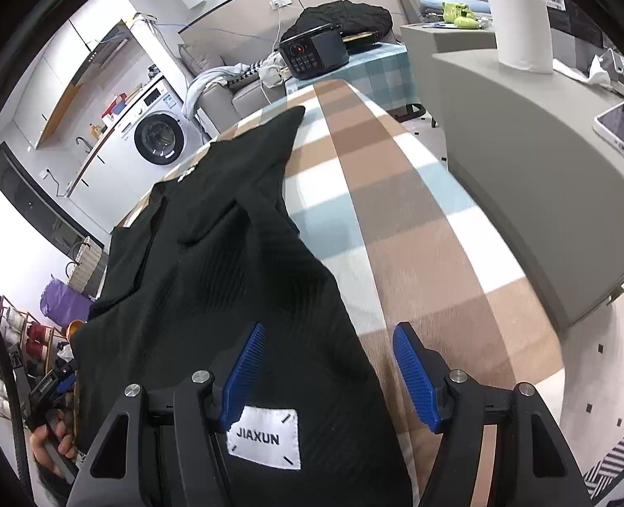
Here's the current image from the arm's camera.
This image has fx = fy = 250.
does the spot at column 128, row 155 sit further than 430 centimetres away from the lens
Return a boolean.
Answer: false
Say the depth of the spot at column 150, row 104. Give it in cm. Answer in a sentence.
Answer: The range from the camera to the spot at column 150, row 104 is 145.7 centimetres.
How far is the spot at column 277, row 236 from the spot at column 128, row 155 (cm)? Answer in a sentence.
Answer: The straight-line distance between the spot at column 277, row 236 and the spot at column 128, row 155 is 251.9 centimetres.
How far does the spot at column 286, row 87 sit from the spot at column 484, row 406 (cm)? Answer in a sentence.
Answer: Measured in 3D, the distance from the spot at column 484, row 406 to the spot at column 286, row 87 is 131.1 centimetres.
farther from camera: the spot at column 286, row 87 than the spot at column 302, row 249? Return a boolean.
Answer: true
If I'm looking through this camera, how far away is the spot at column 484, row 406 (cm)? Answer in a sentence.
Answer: From the viewpoint of this photo, the spot at column 484, row 406 is 5.2 centimetres away.
